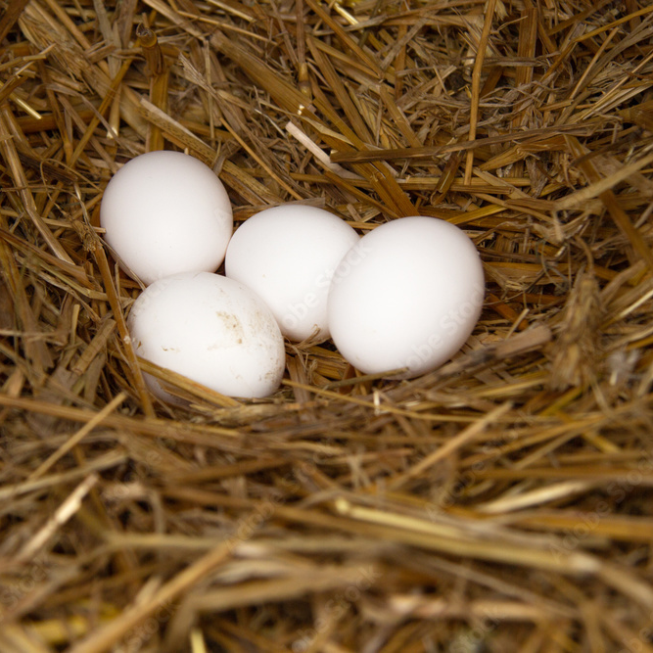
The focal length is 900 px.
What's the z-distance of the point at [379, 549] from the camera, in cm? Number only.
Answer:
20.0
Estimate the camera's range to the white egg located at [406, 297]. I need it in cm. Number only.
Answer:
26.9
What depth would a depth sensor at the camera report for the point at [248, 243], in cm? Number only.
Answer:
30.7
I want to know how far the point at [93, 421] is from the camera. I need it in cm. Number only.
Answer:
23.4
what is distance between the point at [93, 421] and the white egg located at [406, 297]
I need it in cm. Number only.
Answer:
10.1
